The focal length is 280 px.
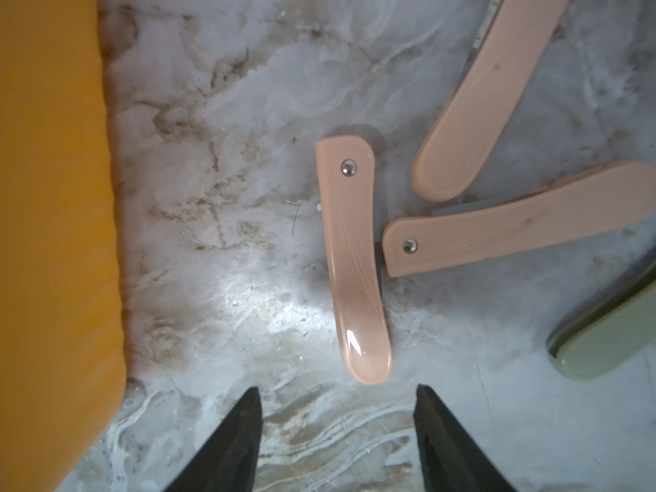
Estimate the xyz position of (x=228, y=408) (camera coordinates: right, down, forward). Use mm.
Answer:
(-51, 79, 147)

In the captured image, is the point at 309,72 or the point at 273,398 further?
the point at 273,398

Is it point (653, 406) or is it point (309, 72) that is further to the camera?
point (653, 406)

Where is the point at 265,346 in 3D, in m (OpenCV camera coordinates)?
(-0.030, 0.045, 0.135)

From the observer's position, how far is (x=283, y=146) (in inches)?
4.33

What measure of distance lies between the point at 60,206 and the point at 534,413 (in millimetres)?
210

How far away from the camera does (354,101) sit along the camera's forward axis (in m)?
0.103

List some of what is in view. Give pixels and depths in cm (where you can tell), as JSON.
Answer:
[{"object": "mustard-yellow shallow plastic tub", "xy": [28, 213]}, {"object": "salmon-pink flat plastic fruit knife", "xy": [354, 264], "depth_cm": 11.1}]

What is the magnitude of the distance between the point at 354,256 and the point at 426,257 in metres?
0.028

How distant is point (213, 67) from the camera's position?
10.5 centimetres

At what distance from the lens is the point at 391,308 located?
124 mm

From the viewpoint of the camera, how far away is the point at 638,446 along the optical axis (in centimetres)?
13.0

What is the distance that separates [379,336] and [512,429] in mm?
88

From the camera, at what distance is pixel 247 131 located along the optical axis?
0.361 feet

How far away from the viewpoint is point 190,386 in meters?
0.146

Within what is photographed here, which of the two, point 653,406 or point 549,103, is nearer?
point 549,103

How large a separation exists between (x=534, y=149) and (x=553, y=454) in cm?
14.2

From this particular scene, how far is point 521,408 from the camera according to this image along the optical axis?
13.1 centimetres
